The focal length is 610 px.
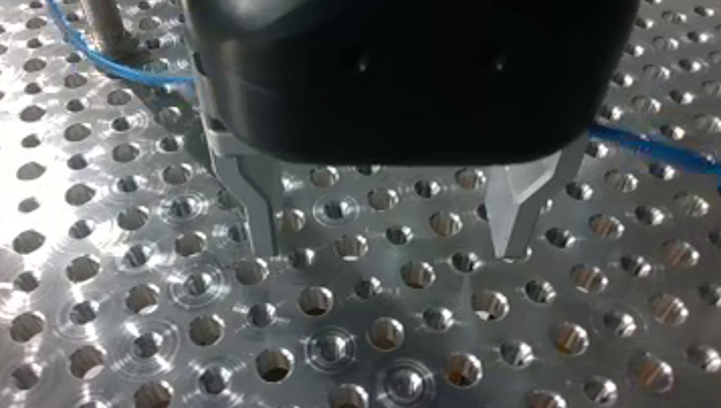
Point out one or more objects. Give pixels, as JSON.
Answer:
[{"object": "blue cable", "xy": [106, 61]}]

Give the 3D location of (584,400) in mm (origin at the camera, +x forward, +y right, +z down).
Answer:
(143, 52, 45)

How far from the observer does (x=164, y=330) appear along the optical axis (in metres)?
0.153

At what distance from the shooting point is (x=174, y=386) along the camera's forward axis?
0.471 ft

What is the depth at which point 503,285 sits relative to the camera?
16.3 cm

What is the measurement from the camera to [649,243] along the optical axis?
173 mm

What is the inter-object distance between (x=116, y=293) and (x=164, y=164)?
0.048 m

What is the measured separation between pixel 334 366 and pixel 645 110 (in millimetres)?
139

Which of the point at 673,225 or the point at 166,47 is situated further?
the point at 166,47

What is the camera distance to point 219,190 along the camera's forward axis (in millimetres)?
184

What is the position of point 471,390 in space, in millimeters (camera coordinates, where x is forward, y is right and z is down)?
(144, 26, 44)

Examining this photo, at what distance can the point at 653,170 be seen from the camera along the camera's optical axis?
19.2 centimetres

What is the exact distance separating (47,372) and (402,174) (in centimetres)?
11.0

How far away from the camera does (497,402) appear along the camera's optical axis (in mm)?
142

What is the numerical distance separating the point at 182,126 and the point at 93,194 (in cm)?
3.7

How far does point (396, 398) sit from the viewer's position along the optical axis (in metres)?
0.143

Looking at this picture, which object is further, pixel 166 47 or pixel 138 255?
pixel 166 47

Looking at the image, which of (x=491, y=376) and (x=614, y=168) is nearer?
(x=491, y=376)
